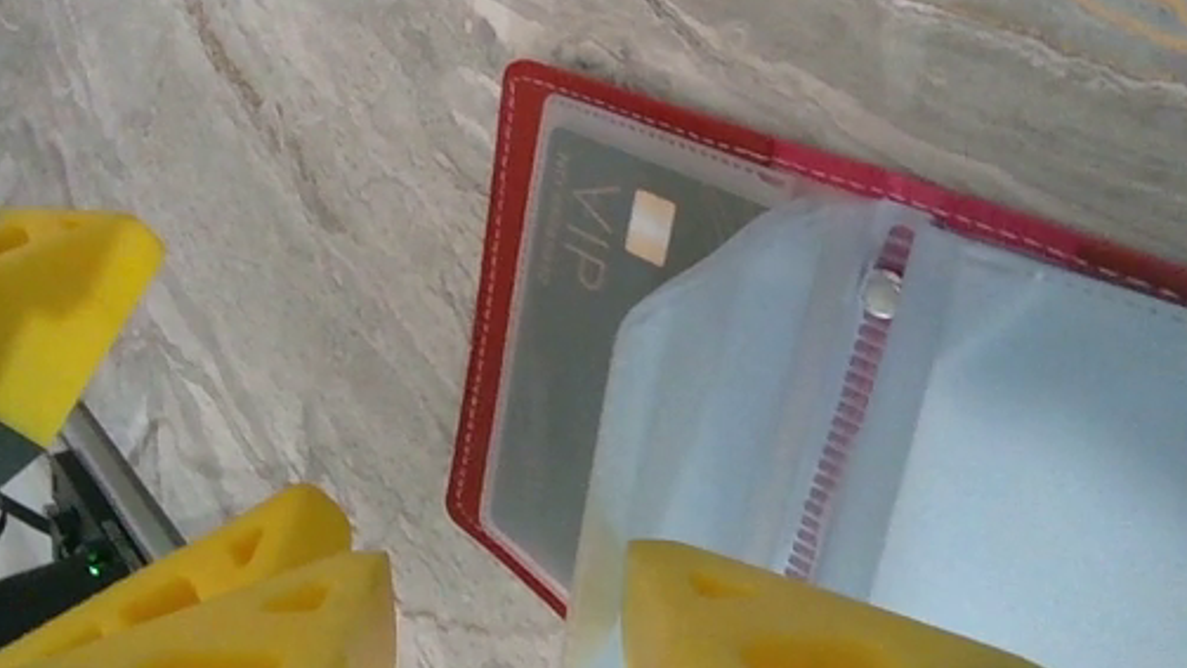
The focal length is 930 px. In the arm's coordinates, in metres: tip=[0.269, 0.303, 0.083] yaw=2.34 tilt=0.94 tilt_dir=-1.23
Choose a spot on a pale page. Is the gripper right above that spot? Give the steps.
Pale page: at (1063, 452)
Going straight down, the gripper lands at: (848, 449)
Gap right in the picture ≈ 0.027 m
Gap up in the picture ≈ 0.005 m
Picture right, in the arm's axes = (cos(yaw), sin(yaw)) = (cos(2.34), sin(2.34)) = (-0.696, 0.718)
Picture up, in the arm's axes = (-sin(yaw), cos(yaw)) = (-0.718, -0.696)
Move = gap right × picture right + gap up × picture up = 0.027 × (-0.696, 0.718) + 0.005 × (-0.718, -0.696) = (-0.022, 0.016) m
Goal = tip + move = (0.269, 0.303) + (-0.022, 0.016) = (0.247, 0.319) m
Length of the move = √((-0.022)² + 0.016²) = 0.027 m
Lined up (within 0.02 m)? 0.027 ≥ 0.02, so no
